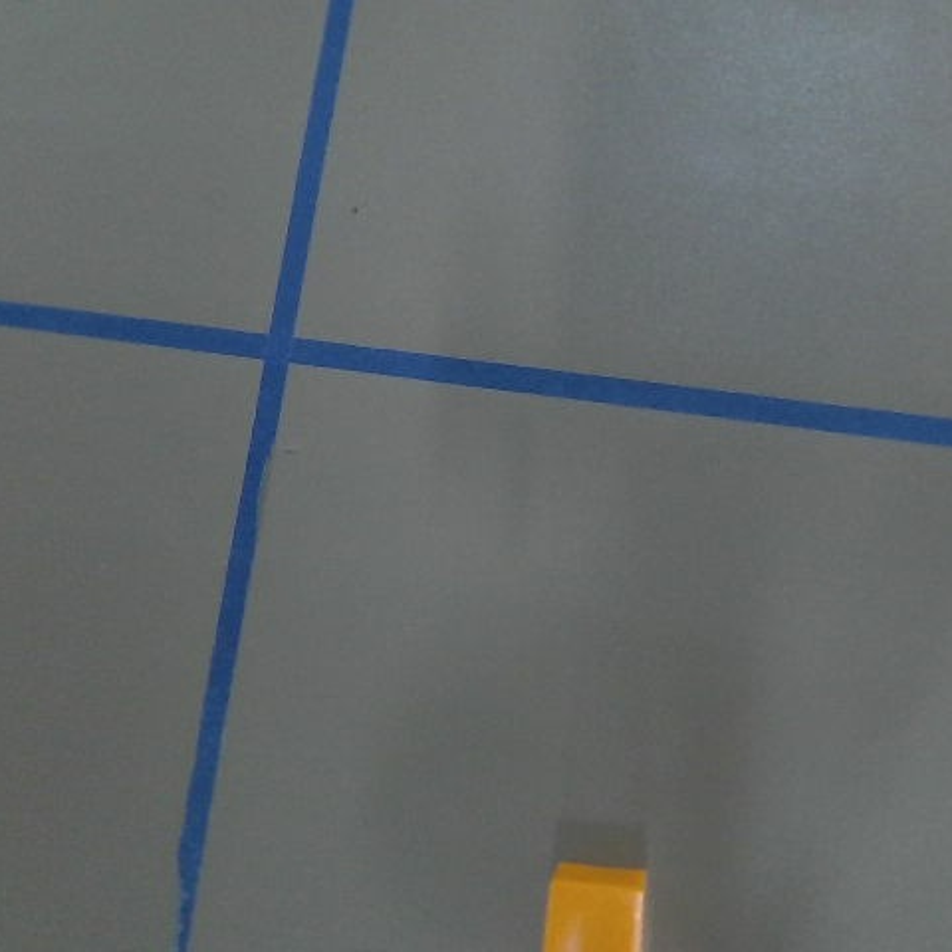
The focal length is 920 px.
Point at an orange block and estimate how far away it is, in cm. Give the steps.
Pixel: (595, 901)
Opposite edges: (548, 906), (643, 912)
Size in the image = √((643 - 548)² + (912 - 906)²) = 95 px
True size ≈ 3.1 cm
Distance = focal length · true size / size in the image = 920 · 3.1 / 95 = 30.0 cm
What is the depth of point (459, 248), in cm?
34.6
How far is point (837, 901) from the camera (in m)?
0.313
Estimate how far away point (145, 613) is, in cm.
34.6
